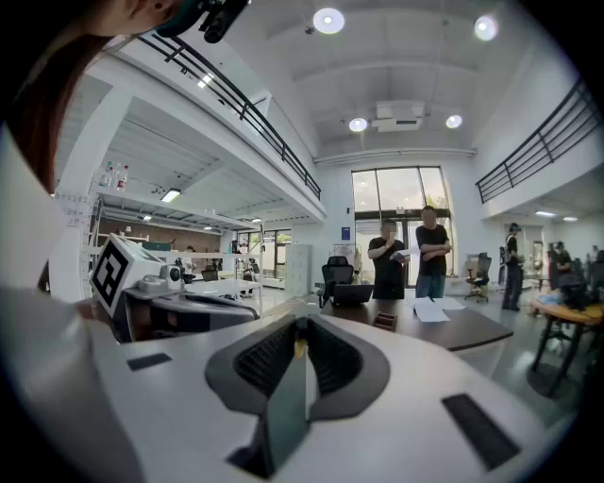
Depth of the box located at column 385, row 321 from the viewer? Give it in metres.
approx. 0.59 m

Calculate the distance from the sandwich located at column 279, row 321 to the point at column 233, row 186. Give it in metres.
I can't tell, because I don't see any sandwich.

